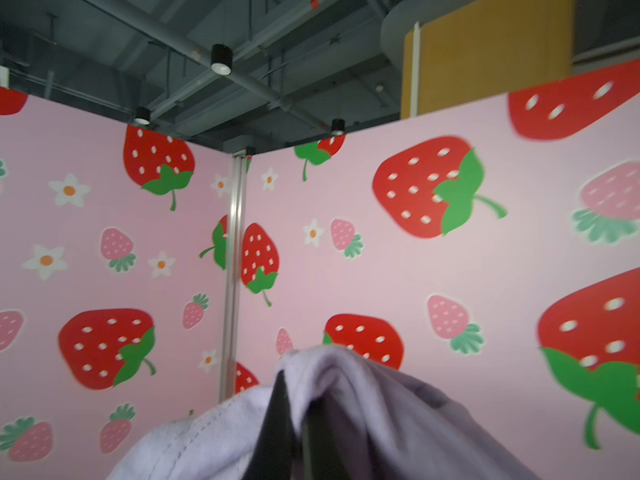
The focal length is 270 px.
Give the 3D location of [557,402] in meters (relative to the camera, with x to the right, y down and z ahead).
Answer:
(0.312, 0.202, 0.390)

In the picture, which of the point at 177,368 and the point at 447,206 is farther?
the point at 177,368

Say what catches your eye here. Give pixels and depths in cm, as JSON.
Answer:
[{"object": "cloth", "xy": [355, 395], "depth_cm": 8.7}]

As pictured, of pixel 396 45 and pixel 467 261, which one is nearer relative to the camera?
pixel 467 261

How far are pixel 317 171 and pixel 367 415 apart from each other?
0.595 meters

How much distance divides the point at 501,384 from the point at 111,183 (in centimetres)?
80.3

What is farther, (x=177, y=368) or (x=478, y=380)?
(x=177, y=368)

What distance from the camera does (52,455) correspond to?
19.60 inches

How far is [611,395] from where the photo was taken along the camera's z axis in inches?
14.22

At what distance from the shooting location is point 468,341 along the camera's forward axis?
45.3 cm

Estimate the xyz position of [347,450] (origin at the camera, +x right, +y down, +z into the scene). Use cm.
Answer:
(0.7, 5.5, 7.7)

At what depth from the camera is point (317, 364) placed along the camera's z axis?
0.276 ft

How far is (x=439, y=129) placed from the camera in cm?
48.6

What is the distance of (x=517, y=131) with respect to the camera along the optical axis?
421 millimetres

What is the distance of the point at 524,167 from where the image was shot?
0.415 meters

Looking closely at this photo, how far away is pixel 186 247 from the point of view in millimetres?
697

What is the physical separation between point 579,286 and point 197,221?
0.762m

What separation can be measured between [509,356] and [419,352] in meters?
0.129
